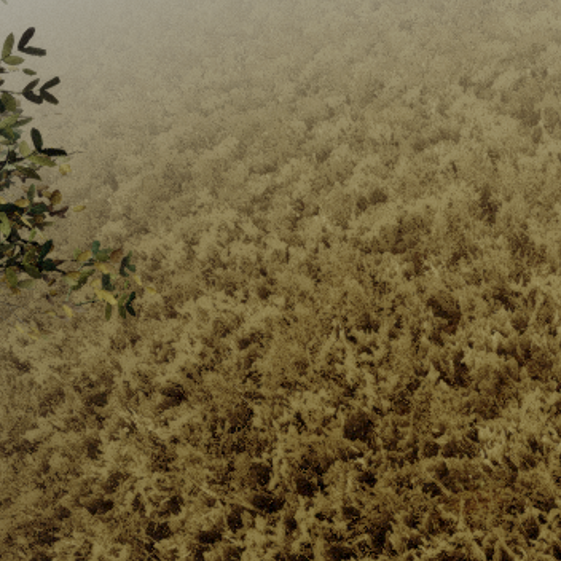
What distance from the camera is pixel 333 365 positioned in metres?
5.59

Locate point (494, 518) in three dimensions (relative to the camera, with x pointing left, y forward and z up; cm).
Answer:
(-167, 390, -183)

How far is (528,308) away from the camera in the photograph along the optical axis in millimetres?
4767

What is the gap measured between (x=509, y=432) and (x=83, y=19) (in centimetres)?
2984

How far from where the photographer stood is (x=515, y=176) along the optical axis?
19.6 ft

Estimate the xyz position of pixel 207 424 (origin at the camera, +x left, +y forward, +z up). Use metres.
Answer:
(0.72, 5.75, -1.51)

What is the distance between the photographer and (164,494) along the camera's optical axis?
5.02 meters

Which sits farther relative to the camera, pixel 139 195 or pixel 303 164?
pixel 139 195

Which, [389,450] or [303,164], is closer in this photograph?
[389,450]

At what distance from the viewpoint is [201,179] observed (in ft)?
30.3

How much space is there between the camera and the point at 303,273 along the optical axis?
6650 millimetres

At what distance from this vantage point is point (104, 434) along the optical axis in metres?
6.37

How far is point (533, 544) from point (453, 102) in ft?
21.0

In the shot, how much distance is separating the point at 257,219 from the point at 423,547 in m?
5.57

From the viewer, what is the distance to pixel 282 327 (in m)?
6.19

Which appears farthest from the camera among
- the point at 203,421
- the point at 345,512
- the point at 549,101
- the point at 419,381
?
the point at 549,101

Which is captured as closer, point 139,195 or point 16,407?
point 16,407

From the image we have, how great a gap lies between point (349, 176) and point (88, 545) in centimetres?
548

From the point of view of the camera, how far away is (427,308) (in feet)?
18.5

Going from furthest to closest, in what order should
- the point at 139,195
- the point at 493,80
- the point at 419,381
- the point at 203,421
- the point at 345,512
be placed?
the point at 139,195, the point at 493,80, the point at 203,421, the point at 419,381, the point at 345,512

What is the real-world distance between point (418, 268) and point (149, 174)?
6501mm

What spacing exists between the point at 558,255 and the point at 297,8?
1278 centimetres

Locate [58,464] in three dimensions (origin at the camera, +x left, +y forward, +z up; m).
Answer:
(2.29, 6.02, -1.92)
